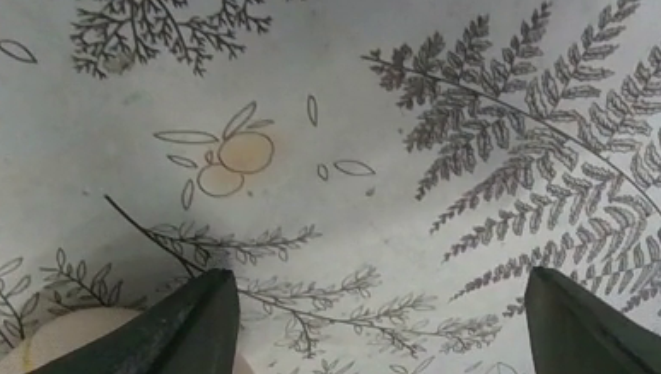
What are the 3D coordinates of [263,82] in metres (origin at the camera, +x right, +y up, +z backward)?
(-0.011, 0.017, -0.123)

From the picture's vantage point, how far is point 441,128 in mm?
141

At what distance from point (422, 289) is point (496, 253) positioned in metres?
0.02

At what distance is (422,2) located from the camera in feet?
0.39

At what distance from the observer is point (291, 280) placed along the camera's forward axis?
0.534ft

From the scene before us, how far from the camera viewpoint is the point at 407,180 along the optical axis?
14.9cm

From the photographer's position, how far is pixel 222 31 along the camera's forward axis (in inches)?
4.47

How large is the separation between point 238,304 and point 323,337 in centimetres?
3.8

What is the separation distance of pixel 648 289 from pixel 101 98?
0.17 m

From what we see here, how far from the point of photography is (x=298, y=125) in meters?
0.13

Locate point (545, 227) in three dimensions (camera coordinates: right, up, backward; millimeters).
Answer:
(52, -10, -176)

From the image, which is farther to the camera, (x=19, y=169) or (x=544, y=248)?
(x=544, y=248)

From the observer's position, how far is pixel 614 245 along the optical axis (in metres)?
0.19

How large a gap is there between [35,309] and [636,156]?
0.13 meters

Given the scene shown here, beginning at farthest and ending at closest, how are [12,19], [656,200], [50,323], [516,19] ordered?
[656,200]
[50,323]
[516,19]
[12,19]

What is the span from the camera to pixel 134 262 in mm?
145

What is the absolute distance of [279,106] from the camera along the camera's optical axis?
0.13 meters

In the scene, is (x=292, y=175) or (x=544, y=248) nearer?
(x=292, y=175)

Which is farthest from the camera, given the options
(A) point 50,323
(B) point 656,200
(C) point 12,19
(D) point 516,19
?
(B) point 656,200

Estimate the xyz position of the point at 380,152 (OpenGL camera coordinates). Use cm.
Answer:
(1.0, 0.7, -14.1)

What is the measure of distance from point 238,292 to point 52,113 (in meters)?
0.06

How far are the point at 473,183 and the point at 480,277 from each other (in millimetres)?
36
